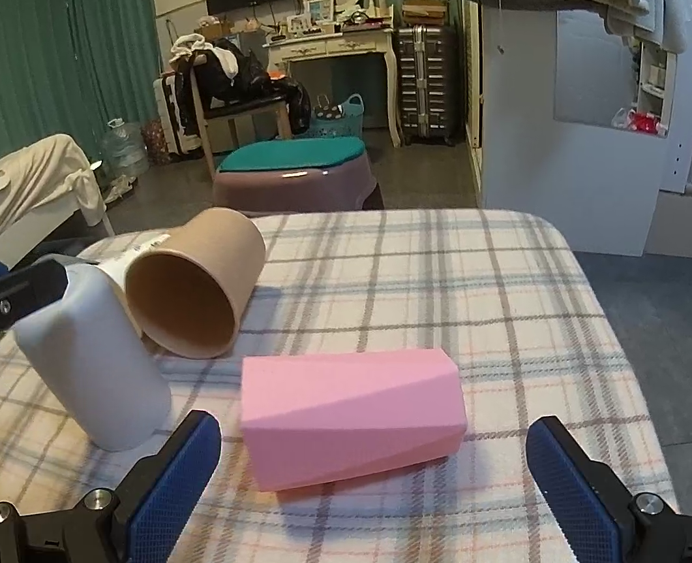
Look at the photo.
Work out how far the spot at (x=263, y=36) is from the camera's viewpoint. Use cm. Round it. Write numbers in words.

two hundred thirty-two centimetres

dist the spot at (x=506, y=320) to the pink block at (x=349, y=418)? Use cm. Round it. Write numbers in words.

sixteen centimetres

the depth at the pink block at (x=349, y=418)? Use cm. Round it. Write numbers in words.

sixteen centimetres

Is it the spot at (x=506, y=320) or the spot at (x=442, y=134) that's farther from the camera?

the spot at (x=442, y=134)

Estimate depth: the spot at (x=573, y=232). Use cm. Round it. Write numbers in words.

one hundred fifteen centimetres

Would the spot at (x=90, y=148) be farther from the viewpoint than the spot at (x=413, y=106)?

yes

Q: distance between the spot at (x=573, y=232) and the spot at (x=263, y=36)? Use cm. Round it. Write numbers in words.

two hundred twenty-nine centimetres

